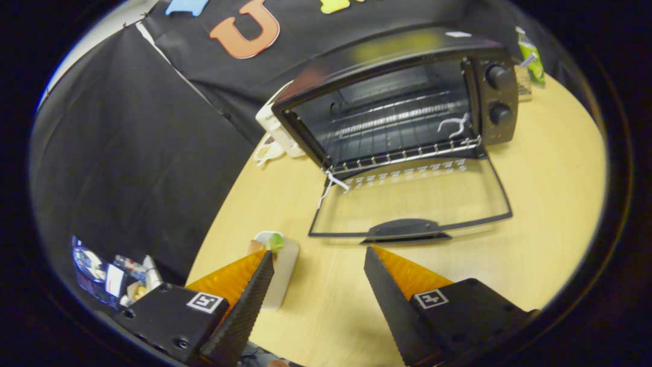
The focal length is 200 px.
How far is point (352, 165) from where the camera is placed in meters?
0.316

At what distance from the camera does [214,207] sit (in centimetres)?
93.2

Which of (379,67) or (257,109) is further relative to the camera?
(257,109)

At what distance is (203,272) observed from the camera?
36.4 cm

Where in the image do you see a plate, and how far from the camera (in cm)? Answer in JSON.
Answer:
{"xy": [283, 274], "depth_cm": 25.2}

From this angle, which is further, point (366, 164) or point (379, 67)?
point (366, 164)

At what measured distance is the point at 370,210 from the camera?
0.289m

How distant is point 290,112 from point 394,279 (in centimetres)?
25.5

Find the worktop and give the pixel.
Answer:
(544,196)

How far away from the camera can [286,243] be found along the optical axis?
0.278m

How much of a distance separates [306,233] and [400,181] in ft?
0.586

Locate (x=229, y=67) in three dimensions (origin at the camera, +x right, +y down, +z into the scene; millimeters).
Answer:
(-434, -604, 672)

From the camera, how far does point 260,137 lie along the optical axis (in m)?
0.978

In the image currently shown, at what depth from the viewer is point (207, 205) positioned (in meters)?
0.908

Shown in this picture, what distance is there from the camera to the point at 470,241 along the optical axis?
0.590ft

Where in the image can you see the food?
[273, 243]

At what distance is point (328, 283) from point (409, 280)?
175mm

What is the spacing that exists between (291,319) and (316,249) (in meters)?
0.132

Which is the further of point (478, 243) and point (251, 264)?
point (478, 243)

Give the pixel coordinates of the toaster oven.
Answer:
(405,98)

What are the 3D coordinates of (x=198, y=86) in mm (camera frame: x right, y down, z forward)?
(-663, -581, 753)
